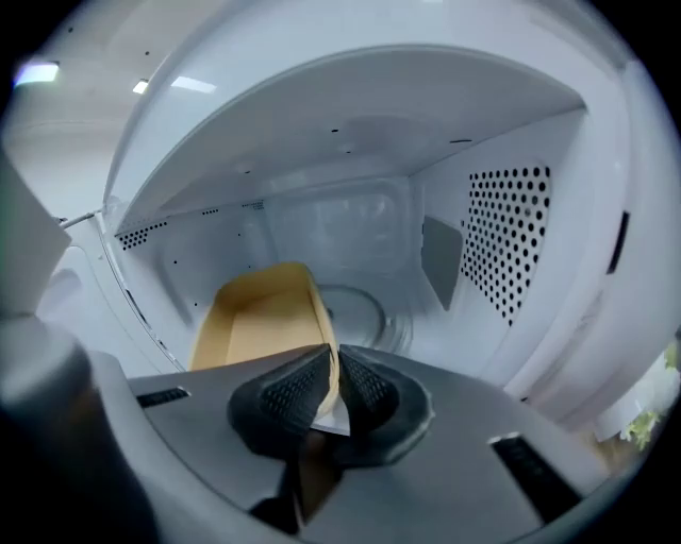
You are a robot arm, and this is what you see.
Operator: Measured from the camera, is the point at 353,181 farther than the tan rectangular container at 261,323? Return JSON.
Robot: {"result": true}
Operator: From the camera, how far is the point at 412,306? Measure in centimeters. Return JSON.
Robot: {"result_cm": 21.1}
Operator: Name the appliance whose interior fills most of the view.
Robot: It is the inside of a white microwave oven.
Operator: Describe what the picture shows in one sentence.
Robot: A gripper with dark textured fingertips holds the edge of a tan rectangular container at the opening of a white microwave.
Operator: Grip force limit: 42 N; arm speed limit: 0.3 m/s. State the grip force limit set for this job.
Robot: The grip force limit is 42 N.
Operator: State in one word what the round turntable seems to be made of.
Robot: Glass
